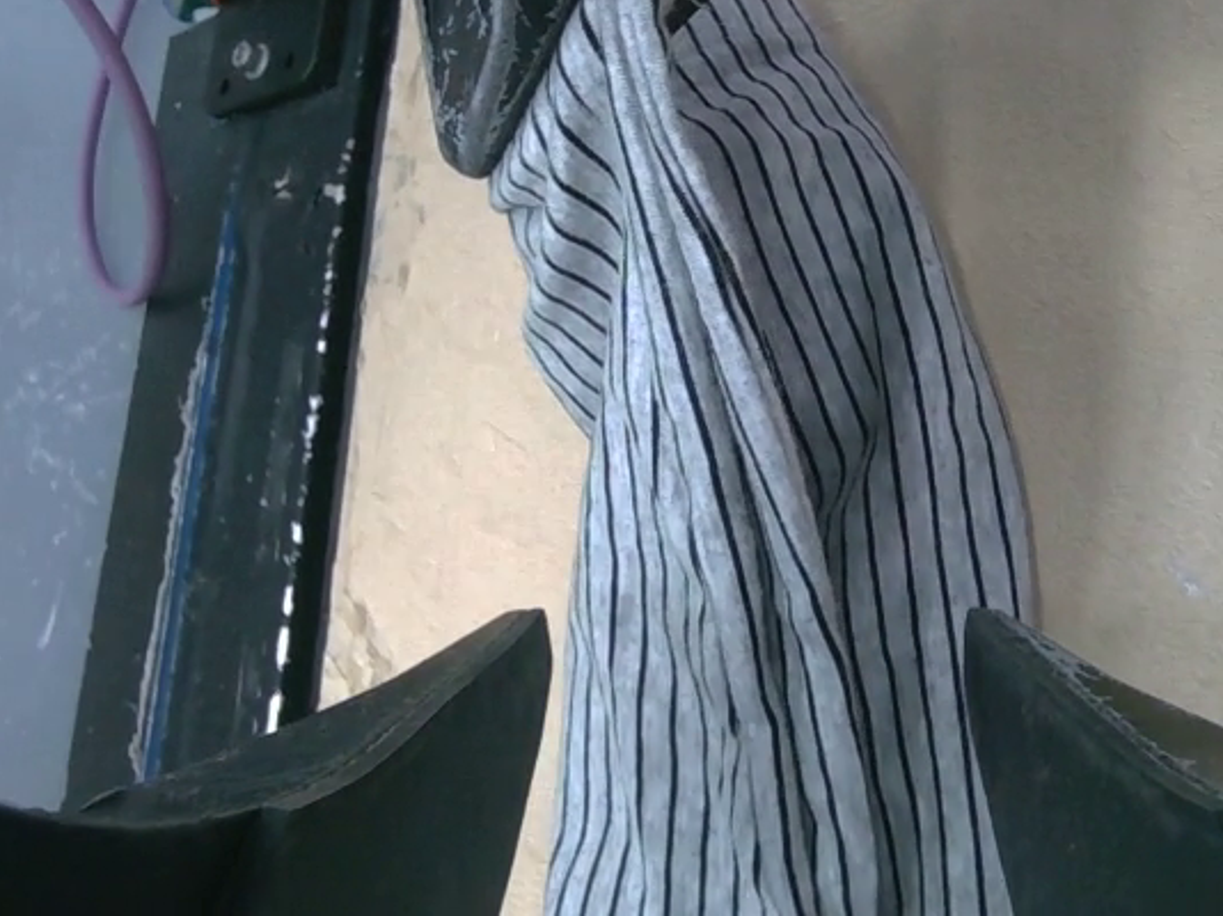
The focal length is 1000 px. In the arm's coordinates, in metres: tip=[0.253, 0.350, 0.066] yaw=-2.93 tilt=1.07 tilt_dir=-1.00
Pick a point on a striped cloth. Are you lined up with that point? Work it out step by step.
Striped cloth: pixel (756, 486)
Where the gripper would land if it went straight down: (796, 622)
Gap right in the picture ≈ 0.001 m
Gap up in the picture ≈ 0.020 m
Picture right, in the arm's axes = (cos(yaw), sin(yaw)) = (cos(-2.93), sin(-2.93)) = (-0.978, -0.210)
Picture up, in the arm's axes = (-sin(yaw), cos(yaw)) = (0.210, -0.978)
Move = gap right · picture right + gap up · picture up = 0.001 · (-0.978, -0.210) + 0.020 · (0.210, -0.978) = (0.003, -0.020) m
Target = tip + move = (0.253, 0.350) + (0.003, -0.020) = (0.256, 0.330) m
Length of the move = √(0.003² + (-0.020)²) = 0.02022 m
Lined up (within 0.02 m)? 0.02022 ≥ 0.02, so no
